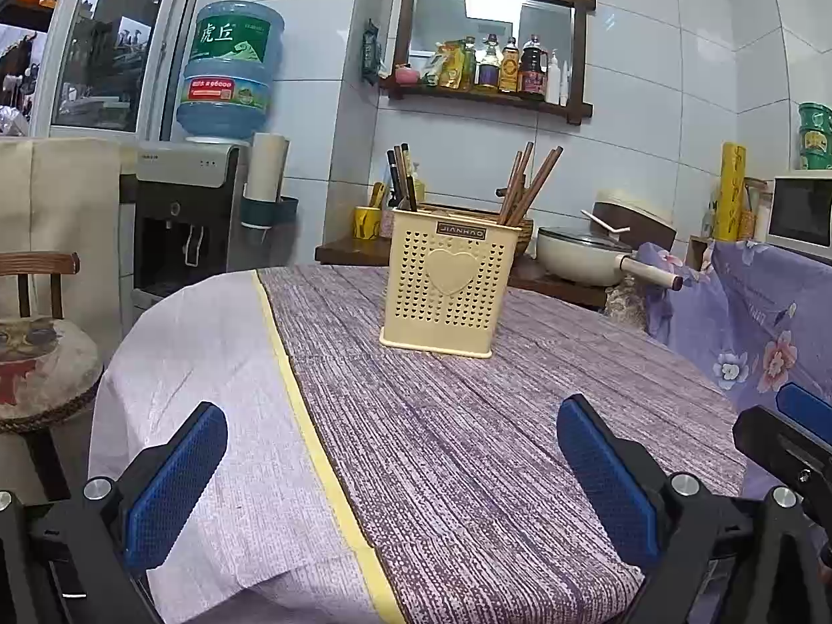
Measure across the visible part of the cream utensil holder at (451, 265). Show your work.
True span: about 12.8 cm
Edge pixels: (389, 275), (504, 290)
Span in the image = sqrt((504 - 389)^2 + (290 - 275)^2) = 116 px
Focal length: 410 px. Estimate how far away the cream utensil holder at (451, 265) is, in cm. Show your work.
Distance from the camera = focal length * true span / span in the image = 410 * 12.8 / 116 = 45.2 cm
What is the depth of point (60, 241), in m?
0.723
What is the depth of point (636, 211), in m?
1.088
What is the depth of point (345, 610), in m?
0.147
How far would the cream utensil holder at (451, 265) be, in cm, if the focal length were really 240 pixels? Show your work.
Distance from the camera = focal length * true span / span in the image = 240 * 12.8 / 116 = 26.5 cm
